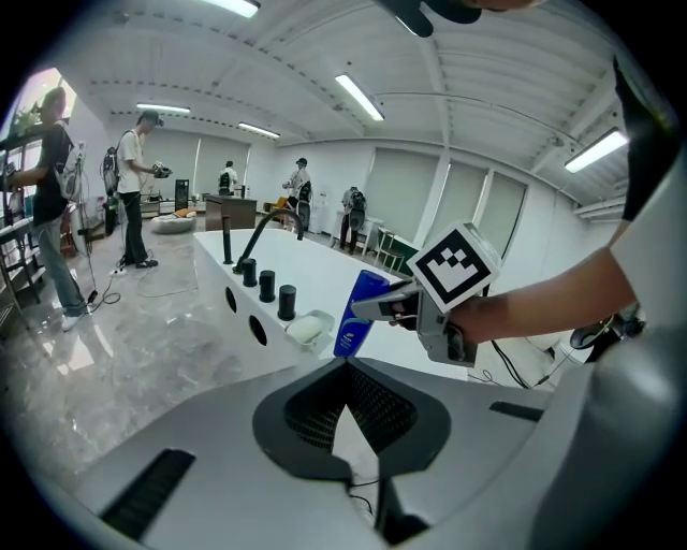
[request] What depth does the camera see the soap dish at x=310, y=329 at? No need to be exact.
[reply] 0.36 m.
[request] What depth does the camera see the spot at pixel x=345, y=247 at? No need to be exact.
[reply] 3.85 m.
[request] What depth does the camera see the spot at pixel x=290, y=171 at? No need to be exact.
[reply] 4.97 m.
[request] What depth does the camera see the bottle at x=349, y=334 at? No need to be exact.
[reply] 0.27 m.
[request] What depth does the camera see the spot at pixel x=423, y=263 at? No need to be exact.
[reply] 0.15 m.
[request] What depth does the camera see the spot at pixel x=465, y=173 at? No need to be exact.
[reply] 2.59 m.
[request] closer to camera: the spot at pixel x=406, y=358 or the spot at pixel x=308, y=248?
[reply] The spot at pixel x=406, y=358.
